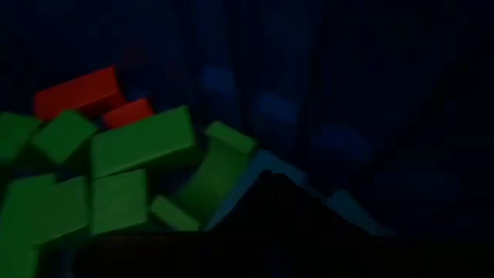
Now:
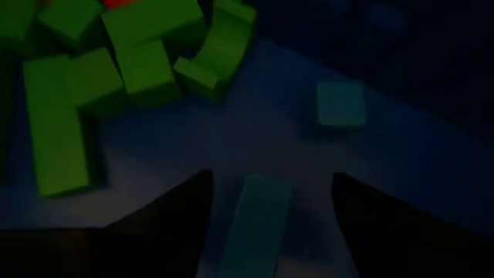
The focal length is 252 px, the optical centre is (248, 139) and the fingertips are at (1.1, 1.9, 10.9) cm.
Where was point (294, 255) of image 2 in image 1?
out of view
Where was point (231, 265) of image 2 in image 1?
out of view
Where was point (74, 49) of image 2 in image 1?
[65, 168]
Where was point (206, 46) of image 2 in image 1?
[196, 178]
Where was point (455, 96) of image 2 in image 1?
out of view
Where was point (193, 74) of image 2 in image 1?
[171, 218]
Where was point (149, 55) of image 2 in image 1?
[125, 190]
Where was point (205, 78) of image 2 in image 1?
[185, 223]
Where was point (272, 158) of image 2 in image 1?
out of view
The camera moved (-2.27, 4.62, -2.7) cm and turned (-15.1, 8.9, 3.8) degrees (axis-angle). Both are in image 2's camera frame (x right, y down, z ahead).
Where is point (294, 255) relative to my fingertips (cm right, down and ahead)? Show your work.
Same point in image 1: out of view, so can't triangulate
Depth ~ 14.5 cm
Right of the camera = (x - centre x) * depth / focal length = (294 - 248) * 14.5 / 252 = 2.6 cm
Down from the camera = (y - centre y) * depth / focal length = (255 - 139) * 14.5 / 252 = 6.7 cm
Offset = (right, down, depth) - fingertips = (2.6, 6.7, 14.5) - (1.1, 1.9, 10.9) = (1.5, 4.8, 3.6) cm
Between the fingers? no
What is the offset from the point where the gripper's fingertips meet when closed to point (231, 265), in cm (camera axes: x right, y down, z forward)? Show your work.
Same point in image 1: out of view, so can't triangulate
Depth ~ 12.1 cm
Right of the camera = (x - centre x) * depth / focal length = (231 - 248) * 12.1 / 252 = -0.8 cm
Down from the camera = (y - centre y) * depth / focal length = (265 - 139) * 12.1 / 252 = 6.0 cm
Offset = (right, down, depth) - fingertips = (-0.8, 6.0, 12.1) - (1.1, 1.9, 10.9) = (-1.9, 4.1, 1.2) cm
Between the fingers? no
